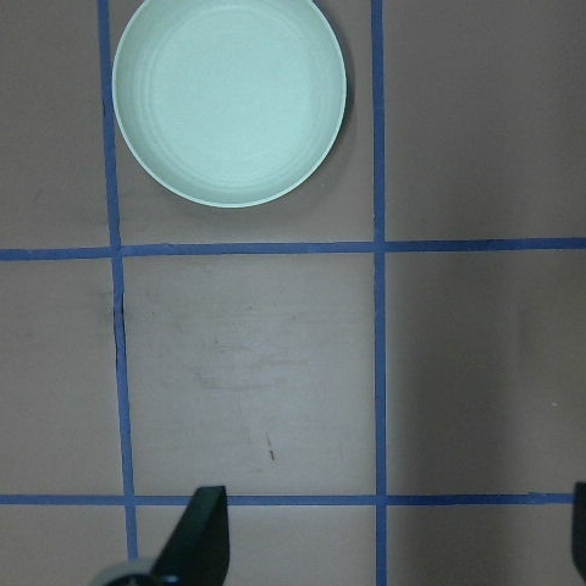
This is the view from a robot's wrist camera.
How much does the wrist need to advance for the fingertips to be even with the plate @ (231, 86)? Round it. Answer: The plate @ (231, 86): 36 cm.
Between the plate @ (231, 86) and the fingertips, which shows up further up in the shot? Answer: In the shot, the plate @ (231, 86) appears further up.
